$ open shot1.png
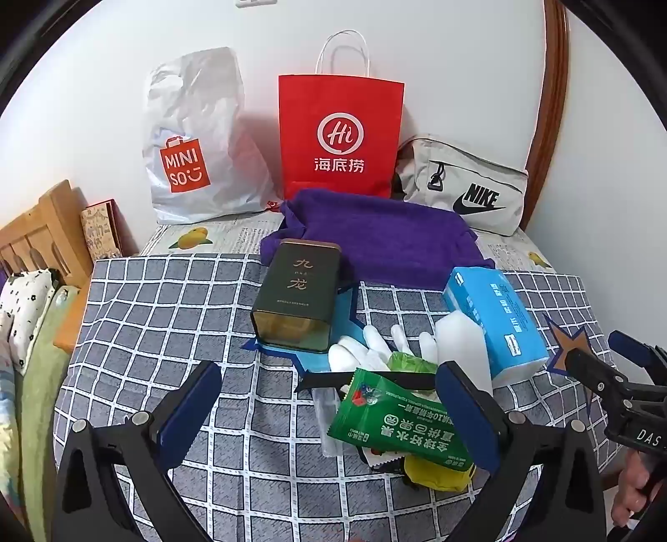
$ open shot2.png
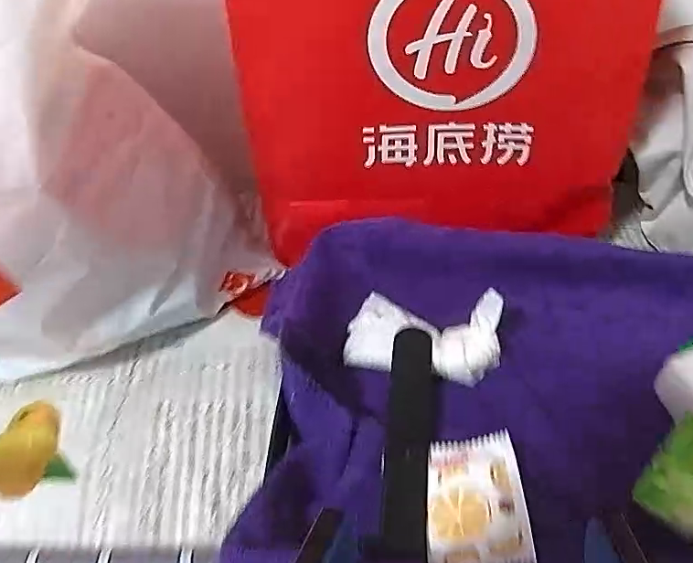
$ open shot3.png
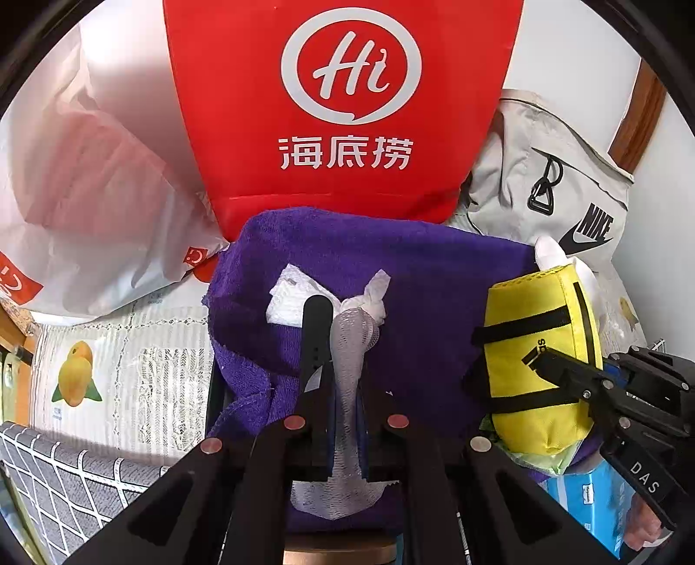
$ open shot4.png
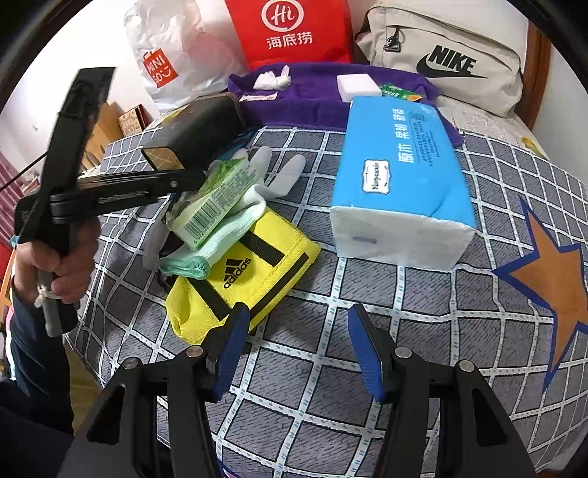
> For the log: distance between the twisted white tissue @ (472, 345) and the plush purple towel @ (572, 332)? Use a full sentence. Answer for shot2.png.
The distance of the twisted white tissue @ (472, 345) from the plush purple towel @ (572, 332) is about 7.4 centimetres.
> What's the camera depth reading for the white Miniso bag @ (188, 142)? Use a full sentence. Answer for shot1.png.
Relative to the camera, the white Miniso bag @ (188, 142) sits at a depth of 31.3 centimetres.
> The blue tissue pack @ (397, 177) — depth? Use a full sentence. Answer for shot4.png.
The depth of the blue tissue pack @ (397, 177) is 11.6 centimetres.
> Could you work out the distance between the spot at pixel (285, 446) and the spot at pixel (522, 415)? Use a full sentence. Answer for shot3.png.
In the real scene, the spot at pixel (285, 446) and the spot at pixel (522, 415) are separated by 13.4 centimetres, point to point.
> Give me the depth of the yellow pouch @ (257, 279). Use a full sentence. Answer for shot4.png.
Seen from the camera, the yellow pouch @ (257, 279) lies at a depth of 13.8 centimetres.
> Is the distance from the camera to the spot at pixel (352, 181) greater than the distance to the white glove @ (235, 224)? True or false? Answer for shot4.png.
False
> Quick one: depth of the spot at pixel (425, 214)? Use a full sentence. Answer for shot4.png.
Along the camera's viewing axis, the spot at pixel (425, 214) is 10.4 centimetres out.
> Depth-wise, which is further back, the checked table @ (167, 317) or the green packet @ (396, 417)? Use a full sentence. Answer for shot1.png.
Of the pair the checked table @ (167, 317) and the green packet @ (396, 417), the one farther out is the checked table.
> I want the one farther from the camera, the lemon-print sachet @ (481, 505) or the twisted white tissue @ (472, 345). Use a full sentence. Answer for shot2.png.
Of the lemon-print sachet @ (481, 505) and the twisted white tissue @ (472, 345), the camera is farther from the twisted white tissue.
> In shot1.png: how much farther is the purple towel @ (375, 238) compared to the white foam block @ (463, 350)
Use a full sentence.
Along the optical axis, the purple towel @ (375, 238) is offset behind the white foam block @ (463, 350) by 23.3 centimetres.
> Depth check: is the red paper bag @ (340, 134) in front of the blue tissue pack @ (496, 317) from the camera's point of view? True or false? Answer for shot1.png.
False
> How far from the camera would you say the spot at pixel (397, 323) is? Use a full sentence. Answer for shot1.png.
The distance between the lens and the spot at pixel (397, 323) is 30.9 centimetres.
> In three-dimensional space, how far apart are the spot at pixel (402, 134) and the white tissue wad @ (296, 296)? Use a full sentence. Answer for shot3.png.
The 3D distance between the spot at pixel (402, 134) and the white tissue wad @ (296, 296) comes to 13.9 centimetres.
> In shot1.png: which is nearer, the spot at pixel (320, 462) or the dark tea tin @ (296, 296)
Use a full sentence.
Of the spot at pixel (320, 462) and the dark tea tin @ (296, 296), the camera is closer to the spot at pixel (320, 462).
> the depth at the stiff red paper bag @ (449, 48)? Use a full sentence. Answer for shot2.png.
Relative to the camera, the stiff red paper bag @ (449, 48) sits at a depth of 27.0 centimetres.
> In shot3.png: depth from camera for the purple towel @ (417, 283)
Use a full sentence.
The distance between the lens and the purple towel @ (417, 283) is 21.9 centimetres.
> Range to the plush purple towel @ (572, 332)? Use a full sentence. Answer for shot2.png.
The plush purple towel @ (572, 332) has a depth from the camera of 31.3 centimetres.
